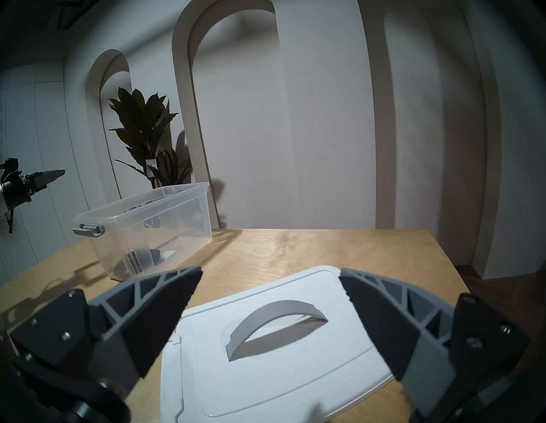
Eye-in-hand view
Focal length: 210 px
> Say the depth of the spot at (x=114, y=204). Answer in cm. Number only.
47.7
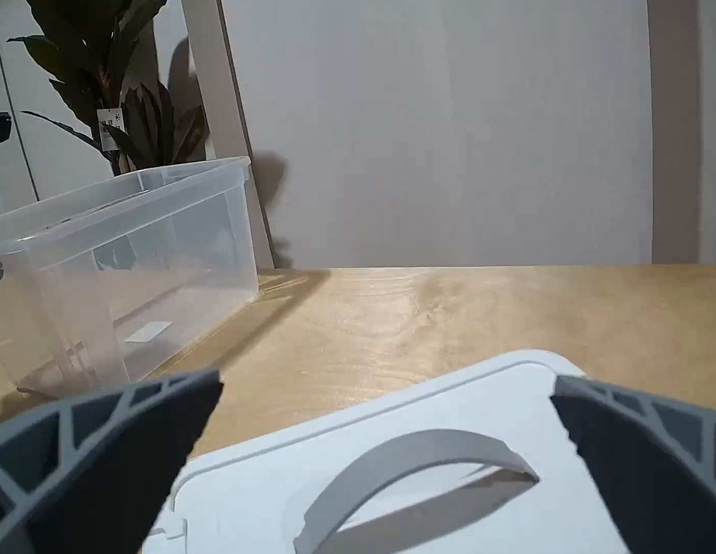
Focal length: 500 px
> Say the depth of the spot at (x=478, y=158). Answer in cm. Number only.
132.8
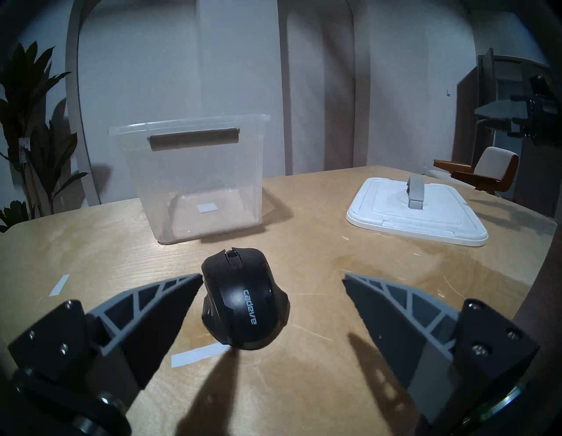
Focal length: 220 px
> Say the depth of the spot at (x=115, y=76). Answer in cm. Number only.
109.0
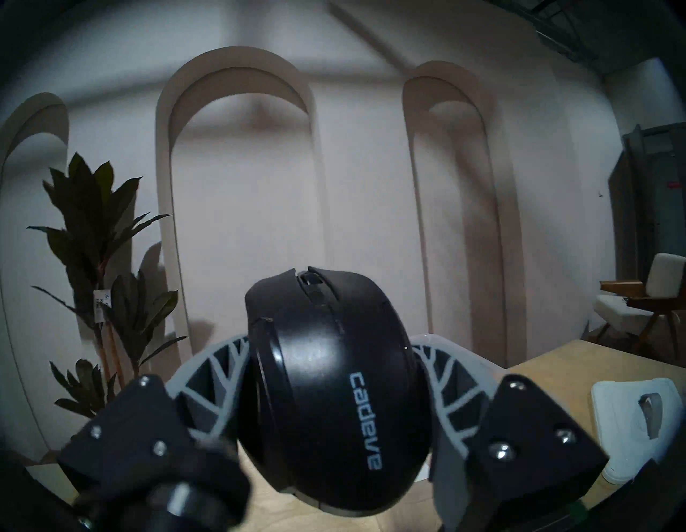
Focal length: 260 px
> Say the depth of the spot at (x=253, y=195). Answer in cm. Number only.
138.9
